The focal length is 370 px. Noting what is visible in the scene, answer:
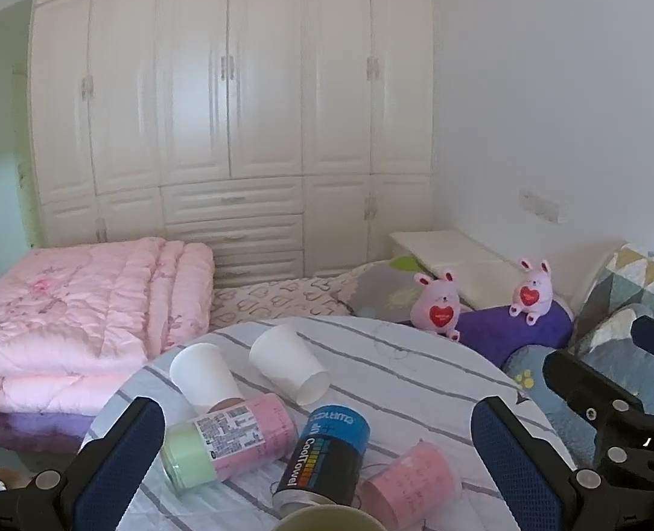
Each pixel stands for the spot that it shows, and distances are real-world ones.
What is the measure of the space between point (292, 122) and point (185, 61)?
2.243 ft

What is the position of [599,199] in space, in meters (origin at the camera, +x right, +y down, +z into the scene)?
(0.924, -0.242, 1.003)

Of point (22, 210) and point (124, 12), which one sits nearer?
point (124, 12)

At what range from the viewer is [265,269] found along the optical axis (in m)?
2.15

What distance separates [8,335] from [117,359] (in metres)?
0.37

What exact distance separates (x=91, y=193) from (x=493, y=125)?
211.7 centimetres

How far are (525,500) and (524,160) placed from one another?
159.7cm

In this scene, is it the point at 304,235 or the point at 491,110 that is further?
the point at 304,235

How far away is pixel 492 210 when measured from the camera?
163.4cm

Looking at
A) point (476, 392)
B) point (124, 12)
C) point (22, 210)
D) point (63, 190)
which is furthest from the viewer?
point (22, 210)

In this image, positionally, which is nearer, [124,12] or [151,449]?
[151,449]

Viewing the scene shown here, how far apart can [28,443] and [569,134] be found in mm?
2080

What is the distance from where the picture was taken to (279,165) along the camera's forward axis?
1.99 m

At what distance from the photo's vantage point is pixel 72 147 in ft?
5.40

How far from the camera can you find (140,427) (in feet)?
0.28

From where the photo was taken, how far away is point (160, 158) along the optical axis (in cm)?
181.7

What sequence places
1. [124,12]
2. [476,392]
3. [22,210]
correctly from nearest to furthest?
[476,392], [124,12], [22,210]

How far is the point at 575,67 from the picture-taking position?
988mm

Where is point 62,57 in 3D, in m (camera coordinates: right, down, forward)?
(-1.438, -1.193, 1.430)

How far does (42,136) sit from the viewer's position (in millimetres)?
1561

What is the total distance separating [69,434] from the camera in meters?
0.77

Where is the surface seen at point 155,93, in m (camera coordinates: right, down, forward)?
(-0.898, -0.931, 1.683)

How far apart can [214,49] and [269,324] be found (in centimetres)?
172.2
